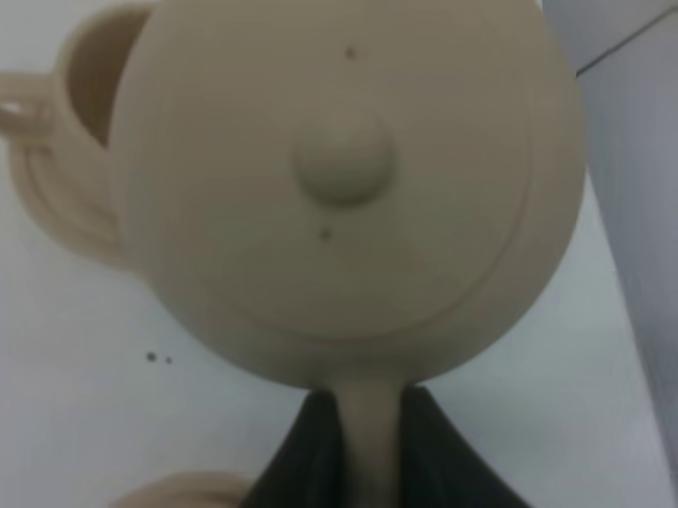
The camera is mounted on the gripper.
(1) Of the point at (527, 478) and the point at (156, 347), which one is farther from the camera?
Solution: point at (527, 478)
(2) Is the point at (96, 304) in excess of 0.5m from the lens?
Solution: No.
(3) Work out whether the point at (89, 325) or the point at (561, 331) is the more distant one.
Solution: point at (561, 331)
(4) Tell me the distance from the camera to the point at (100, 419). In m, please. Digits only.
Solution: 0.183
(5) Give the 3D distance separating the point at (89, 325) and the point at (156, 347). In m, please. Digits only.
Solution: 0.021
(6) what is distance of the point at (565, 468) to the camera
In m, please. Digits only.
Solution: 0.253
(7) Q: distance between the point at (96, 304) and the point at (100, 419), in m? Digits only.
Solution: 0.034
